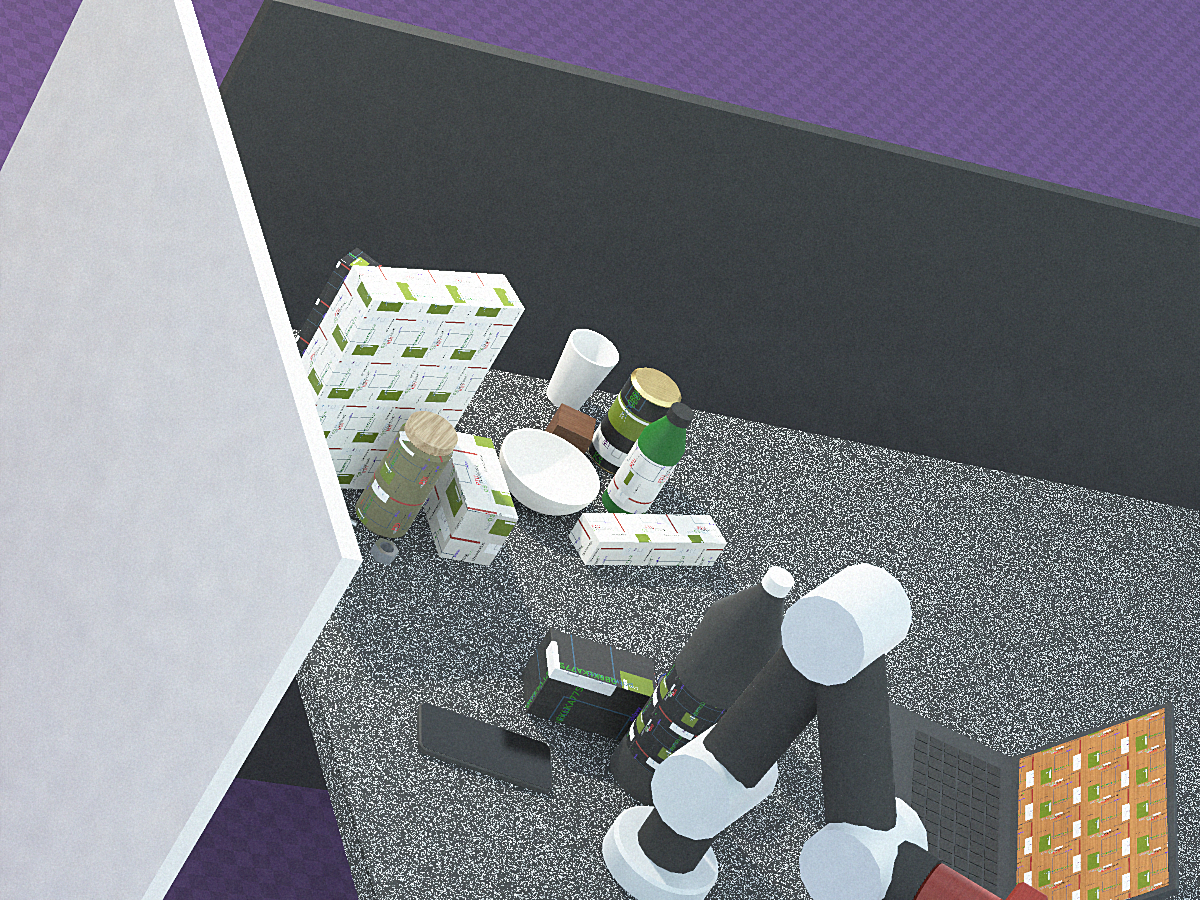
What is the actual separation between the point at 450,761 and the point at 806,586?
698 millimetres

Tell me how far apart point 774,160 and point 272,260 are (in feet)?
2.069

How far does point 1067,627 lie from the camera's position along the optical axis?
4.863m

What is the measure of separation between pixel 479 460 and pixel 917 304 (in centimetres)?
89.5

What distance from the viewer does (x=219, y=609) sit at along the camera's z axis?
142.41 inches

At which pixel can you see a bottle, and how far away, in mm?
(703, 680), 4125 mm

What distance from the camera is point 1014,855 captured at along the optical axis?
4.431 meters

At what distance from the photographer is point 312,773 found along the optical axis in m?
5.423

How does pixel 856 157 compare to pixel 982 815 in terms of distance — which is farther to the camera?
pixel 856 157

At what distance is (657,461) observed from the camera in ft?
14.891

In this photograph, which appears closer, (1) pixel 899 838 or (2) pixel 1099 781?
(1) pixel 899 838

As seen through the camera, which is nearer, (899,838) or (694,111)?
(899,838)

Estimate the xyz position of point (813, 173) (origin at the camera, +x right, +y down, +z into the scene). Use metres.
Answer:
(0.264, -0.342, 4.884)

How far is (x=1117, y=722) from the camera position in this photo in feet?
14.863

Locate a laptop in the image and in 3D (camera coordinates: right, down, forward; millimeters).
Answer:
[1048, 807], at (508, 405, 4468)

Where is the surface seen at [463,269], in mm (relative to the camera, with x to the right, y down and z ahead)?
(-168, -222, 4843)

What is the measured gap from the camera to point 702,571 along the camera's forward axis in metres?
4.591

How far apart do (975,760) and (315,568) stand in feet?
4.283

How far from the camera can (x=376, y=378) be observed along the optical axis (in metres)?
4.272
